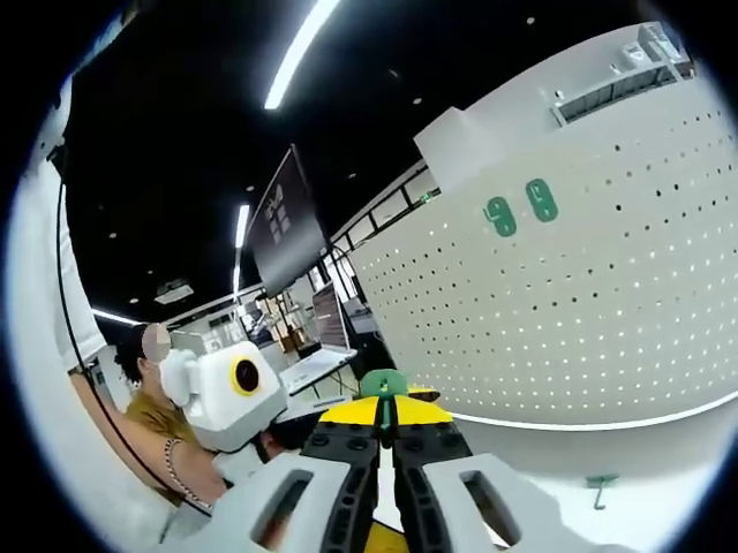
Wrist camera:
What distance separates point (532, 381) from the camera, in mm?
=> It's 268 mm away.
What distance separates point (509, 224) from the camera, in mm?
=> It's 237 mm away.
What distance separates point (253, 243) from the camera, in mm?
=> It's 1014 mm away.
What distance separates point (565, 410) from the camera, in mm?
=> It's 231 mm away.
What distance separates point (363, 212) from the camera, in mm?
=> It's 4565 mm away.
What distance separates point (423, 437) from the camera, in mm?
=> It's 69 mm away.
